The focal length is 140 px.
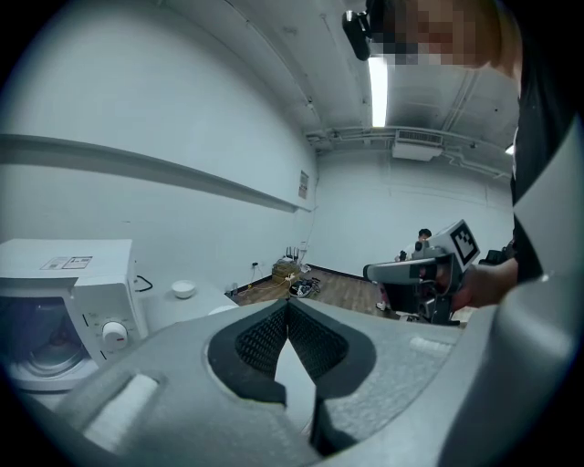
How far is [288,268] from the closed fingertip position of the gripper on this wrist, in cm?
243.8

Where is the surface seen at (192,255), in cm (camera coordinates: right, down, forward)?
(-98.3, 25.5, 122.6)

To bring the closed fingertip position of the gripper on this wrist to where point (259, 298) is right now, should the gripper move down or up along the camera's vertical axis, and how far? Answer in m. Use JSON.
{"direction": "down", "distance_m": 0.912}

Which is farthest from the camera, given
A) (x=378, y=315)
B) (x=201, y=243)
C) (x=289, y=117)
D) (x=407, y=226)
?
(x=407, y=226)

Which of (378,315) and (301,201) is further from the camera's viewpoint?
(301,201)

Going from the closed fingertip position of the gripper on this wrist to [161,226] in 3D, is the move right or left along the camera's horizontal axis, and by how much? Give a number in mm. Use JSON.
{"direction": "left", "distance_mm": 1108}

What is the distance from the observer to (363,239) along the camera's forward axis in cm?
283.1

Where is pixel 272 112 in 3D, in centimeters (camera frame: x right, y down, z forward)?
(-23.8, -173.4, 164.4)

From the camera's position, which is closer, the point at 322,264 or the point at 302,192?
the point at 302,192

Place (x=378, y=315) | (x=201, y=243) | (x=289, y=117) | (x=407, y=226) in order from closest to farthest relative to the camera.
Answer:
(x=201, y=243), (x=378, y=315), (x=289, y=117), (x=407, y=226)

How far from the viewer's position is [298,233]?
120.70 inches

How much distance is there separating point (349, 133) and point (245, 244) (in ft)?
9.70

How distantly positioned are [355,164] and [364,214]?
1223 millimetres

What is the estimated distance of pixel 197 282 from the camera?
59.9 cm

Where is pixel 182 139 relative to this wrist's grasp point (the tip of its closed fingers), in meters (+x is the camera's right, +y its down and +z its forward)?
(-0.882, -0.815, 0.735)

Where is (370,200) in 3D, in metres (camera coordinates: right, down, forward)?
(1.808, -0.685, 2.770)

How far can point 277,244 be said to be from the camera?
100.19 inches

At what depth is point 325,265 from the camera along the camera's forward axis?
3236 millimetres

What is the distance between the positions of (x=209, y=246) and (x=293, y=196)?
1.69 m

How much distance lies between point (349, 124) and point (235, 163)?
8.075 ft

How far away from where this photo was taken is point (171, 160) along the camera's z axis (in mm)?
815

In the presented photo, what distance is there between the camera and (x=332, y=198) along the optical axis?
318.2 centimetres

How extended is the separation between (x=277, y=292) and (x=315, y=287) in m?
0.63

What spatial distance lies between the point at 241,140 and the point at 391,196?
9.922ft

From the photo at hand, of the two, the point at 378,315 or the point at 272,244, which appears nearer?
the point at 378,315

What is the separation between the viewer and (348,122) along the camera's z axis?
2206 mm

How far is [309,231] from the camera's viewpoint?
134.84 inches
